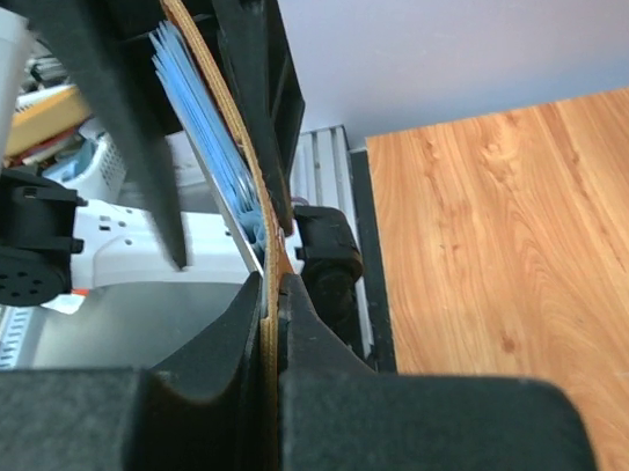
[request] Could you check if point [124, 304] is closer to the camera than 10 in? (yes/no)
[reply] no
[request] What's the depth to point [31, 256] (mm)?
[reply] about 354 mm
